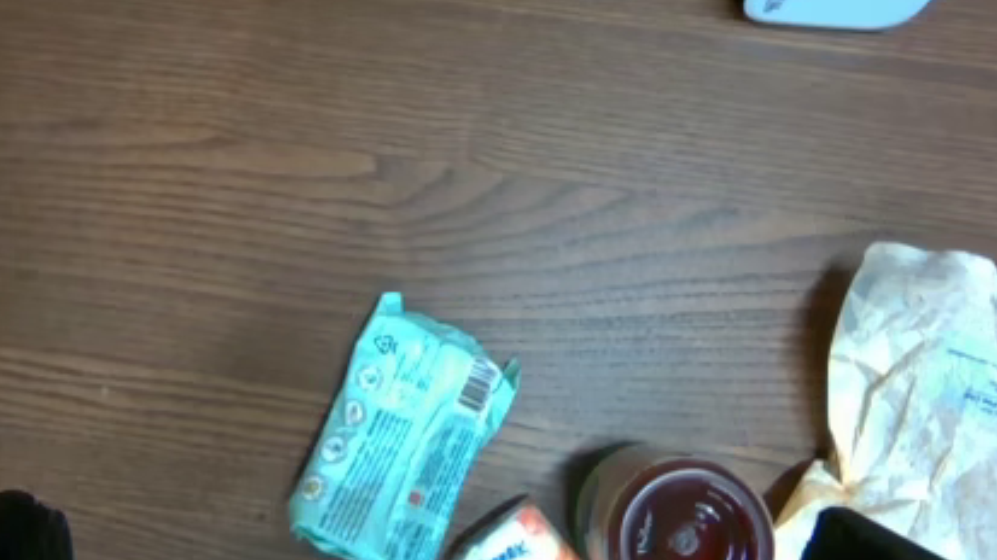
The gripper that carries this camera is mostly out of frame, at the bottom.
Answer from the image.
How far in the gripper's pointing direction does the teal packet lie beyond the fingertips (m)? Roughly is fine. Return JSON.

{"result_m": 0.23}

